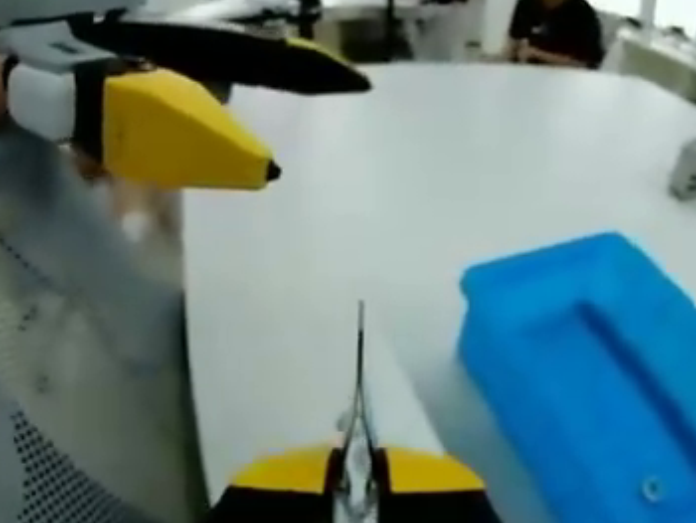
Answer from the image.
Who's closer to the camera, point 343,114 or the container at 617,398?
The nearer one is the container at 617,398.
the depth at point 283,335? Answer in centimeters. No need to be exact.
Point 283,335 sits about 23 centimeters away.
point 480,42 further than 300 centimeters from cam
yep
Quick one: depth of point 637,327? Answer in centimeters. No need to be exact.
Depth: 21 centimeters.
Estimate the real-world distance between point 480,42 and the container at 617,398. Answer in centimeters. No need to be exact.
Just about 441 centimeters.
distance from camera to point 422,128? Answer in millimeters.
474 millimeters from the camera.
